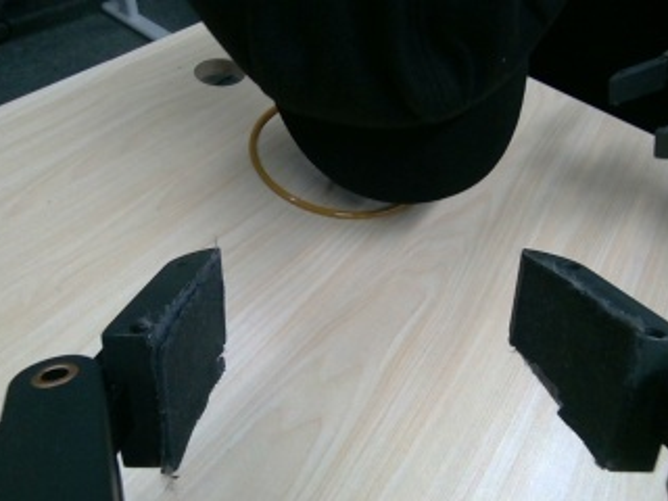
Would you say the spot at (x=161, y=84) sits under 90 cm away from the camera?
yes
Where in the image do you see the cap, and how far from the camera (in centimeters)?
(x=387, y=84), 22.6 cm
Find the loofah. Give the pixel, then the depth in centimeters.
I can't see the loofah here.
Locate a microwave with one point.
This photo doesn't show any microwave.
